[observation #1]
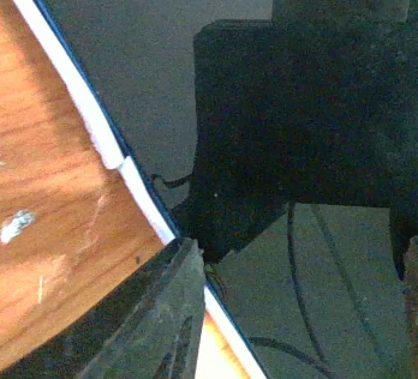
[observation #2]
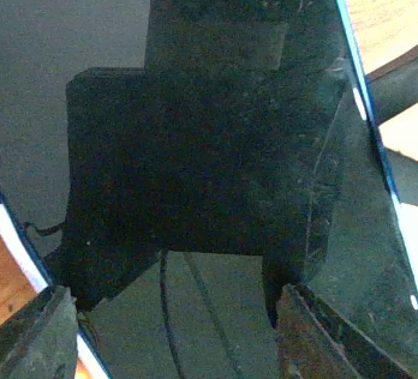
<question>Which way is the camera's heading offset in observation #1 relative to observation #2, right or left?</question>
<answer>Left.</answer>
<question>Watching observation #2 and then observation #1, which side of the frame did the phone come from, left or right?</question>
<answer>Left.</answer>
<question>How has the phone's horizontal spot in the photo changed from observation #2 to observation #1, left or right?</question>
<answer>Right.</answer>
